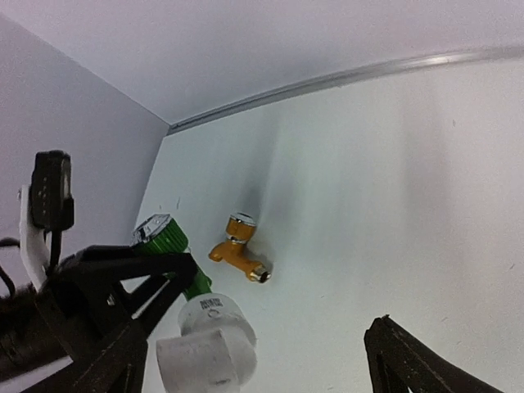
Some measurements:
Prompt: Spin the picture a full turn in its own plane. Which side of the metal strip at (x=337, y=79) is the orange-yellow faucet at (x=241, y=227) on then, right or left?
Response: left

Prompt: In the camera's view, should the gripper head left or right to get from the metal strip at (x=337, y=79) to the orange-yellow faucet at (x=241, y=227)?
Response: left

